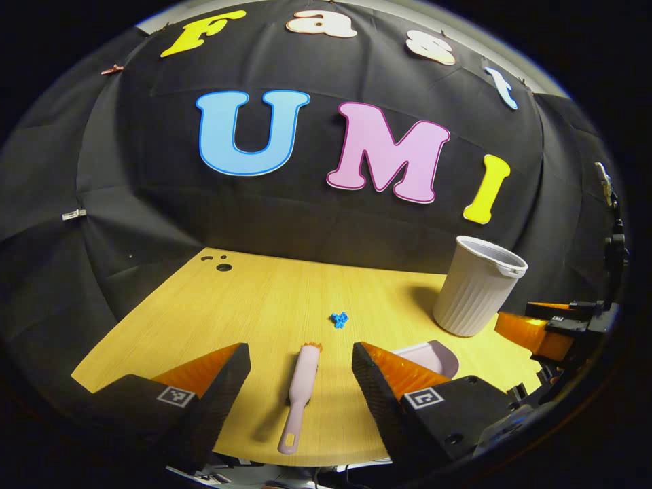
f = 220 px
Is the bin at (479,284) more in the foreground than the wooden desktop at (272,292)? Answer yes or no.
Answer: Yes
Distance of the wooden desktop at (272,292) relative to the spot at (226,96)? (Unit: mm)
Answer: About 649 millimeters.
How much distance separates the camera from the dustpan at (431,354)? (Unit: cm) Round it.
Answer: 37 centimeters from the camera.
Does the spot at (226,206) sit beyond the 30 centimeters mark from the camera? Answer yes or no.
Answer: Yes
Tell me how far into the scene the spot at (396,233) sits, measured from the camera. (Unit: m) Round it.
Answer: Close to 0.69 meters.
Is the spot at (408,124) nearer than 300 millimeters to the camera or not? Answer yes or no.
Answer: No
